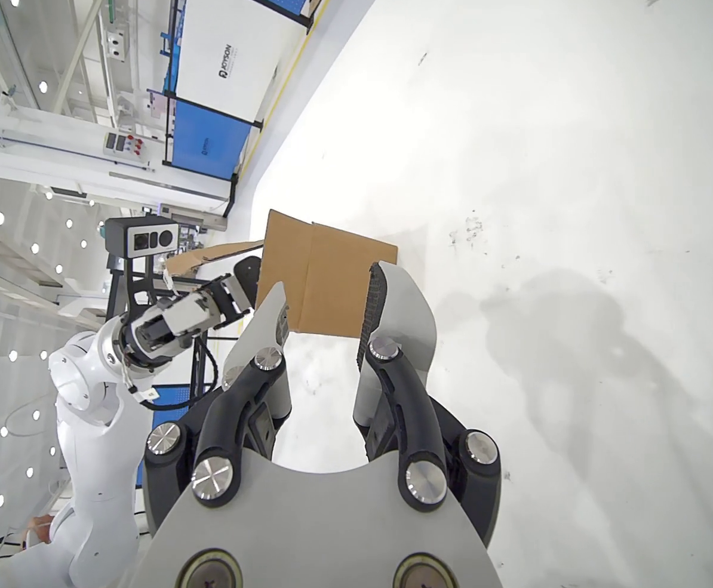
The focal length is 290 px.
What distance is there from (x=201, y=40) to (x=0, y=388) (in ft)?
17.393

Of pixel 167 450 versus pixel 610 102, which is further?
pixel 610 102

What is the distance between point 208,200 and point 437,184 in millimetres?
4640

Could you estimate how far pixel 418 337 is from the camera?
95 millimetres

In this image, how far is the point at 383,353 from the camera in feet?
0.274

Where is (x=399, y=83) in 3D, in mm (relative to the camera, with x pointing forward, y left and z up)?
(263, -38, 194)

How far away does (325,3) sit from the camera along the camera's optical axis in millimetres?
2080

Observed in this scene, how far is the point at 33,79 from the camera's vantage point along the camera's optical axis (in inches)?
128.75

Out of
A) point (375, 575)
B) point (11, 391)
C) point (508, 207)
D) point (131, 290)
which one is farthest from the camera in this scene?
point (11, 391)

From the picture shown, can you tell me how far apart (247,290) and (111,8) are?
5.414 metres

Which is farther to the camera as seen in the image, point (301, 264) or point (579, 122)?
point (301, 264)

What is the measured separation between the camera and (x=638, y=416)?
0.115m

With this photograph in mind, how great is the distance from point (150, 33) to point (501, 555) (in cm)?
556.8

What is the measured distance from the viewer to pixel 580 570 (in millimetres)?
122

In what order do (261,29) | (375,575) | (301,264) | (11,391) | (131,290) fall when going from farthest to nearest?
(11,391) > (261,29) > (131,290) > (301,264) > (375,575)

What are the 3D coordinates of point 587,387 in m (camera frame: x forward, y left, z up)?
(0.131, -0.101, -0.042)

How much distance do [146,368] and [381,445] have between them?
0.299m

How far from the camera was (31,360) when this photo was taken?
3.988 m

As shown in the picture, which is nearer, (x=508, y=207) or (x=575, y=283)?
(x=575, y=283)

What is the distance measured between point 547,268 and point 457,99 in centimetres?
13.9

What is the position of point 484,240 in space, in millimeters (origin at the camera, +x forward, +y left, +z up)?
(180, -76, 31)

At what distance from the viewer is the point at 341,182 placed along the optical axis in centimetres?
34.0

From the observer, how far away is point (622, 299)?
0.123m
